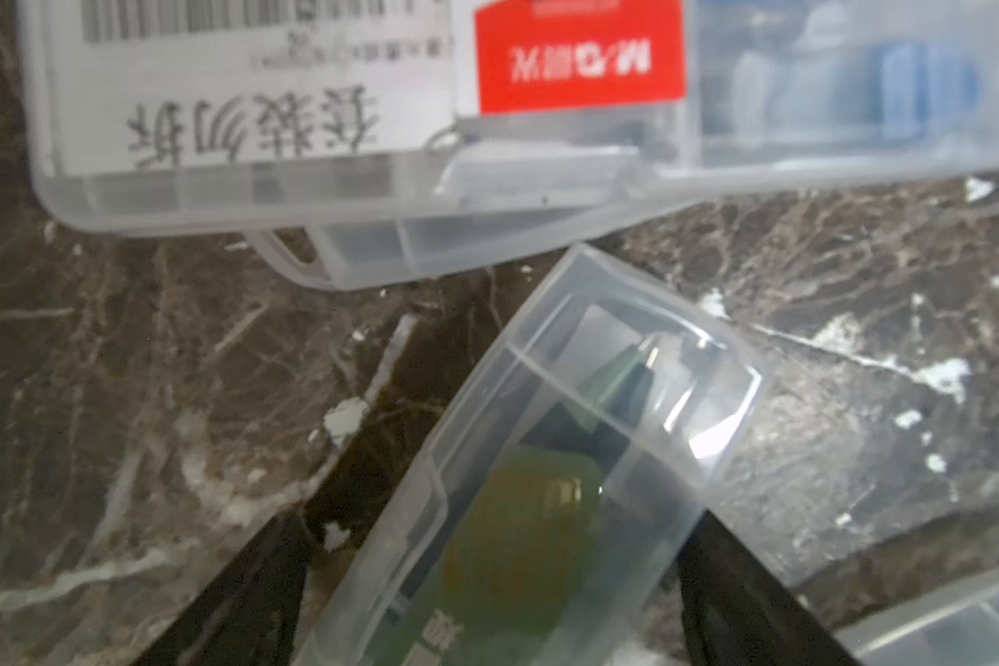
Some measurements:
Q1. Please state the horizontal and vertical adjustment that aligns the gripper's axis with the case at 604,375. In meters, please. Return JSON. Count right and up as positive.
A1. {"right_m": 0.023, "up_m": 0.027}

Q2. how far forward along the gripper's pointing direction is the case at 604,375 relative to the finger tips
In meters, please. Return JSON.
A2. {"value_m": 0.013}

